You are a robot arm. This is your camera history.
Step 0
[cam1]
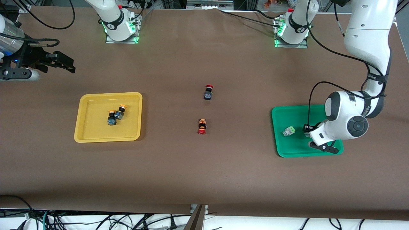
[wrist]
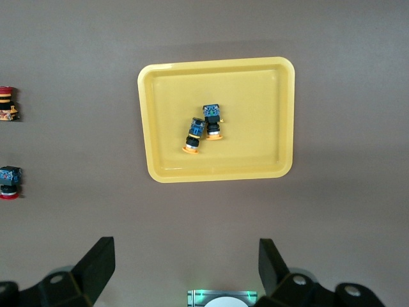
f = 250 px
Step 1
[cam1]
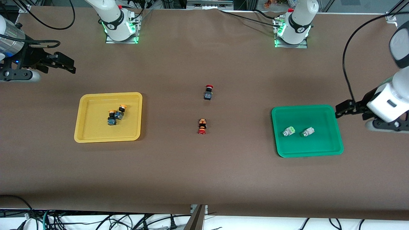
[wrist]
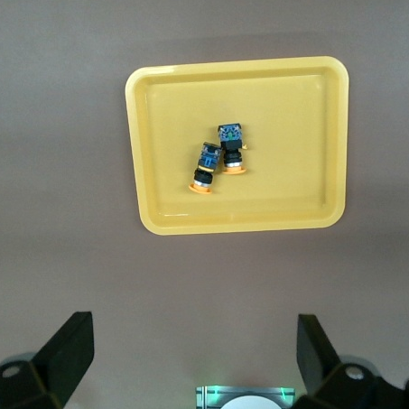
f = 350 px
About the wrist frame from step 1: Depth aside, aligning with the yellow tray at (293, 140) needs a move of 13cm right and 10cm up.
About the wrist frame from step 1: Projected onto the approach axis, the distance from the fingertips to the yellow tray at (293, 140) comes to 42cm.
